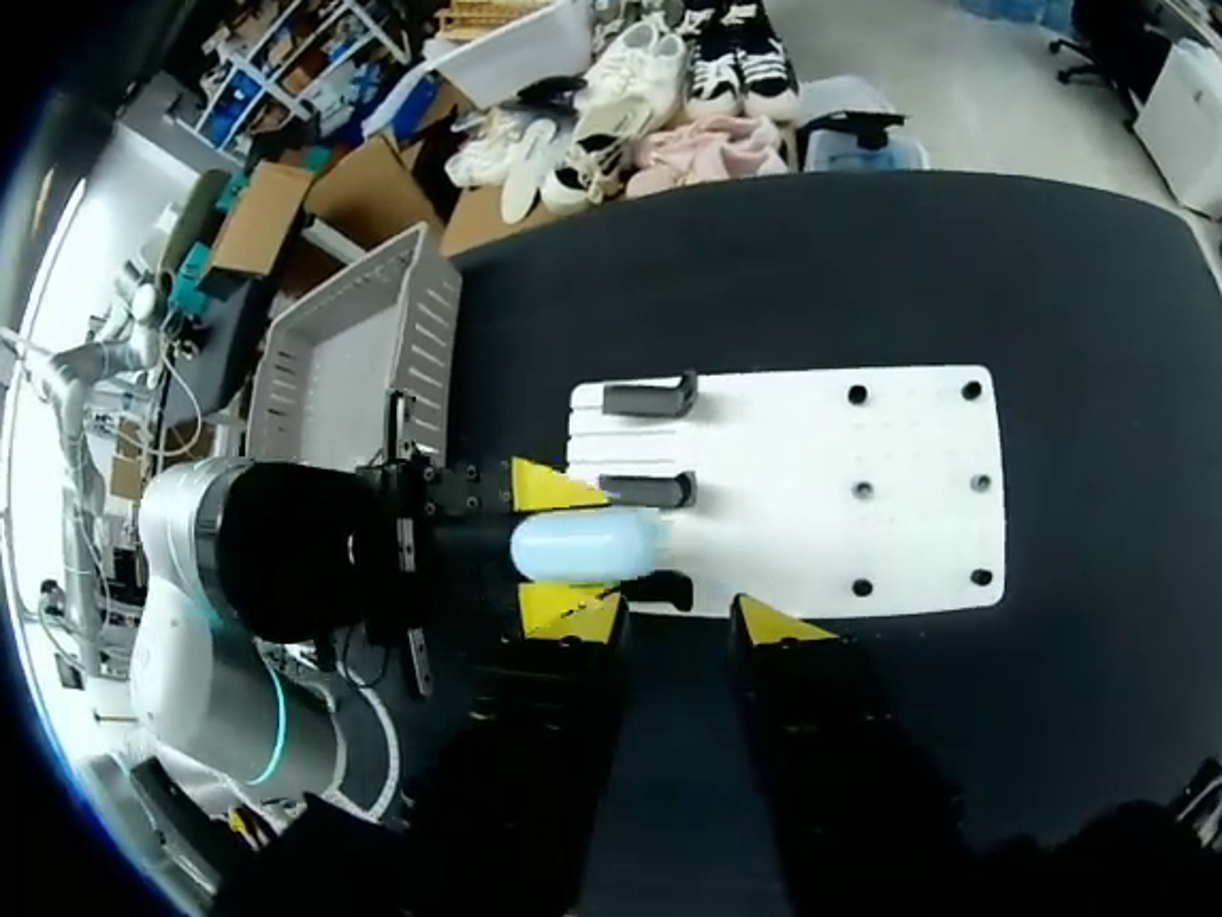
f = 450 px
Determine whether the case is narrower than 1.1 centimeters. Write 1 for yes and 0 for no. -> 0
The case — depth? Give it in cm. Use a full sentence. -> The estimated depth of the case from the camera is 12.8 centimeters.
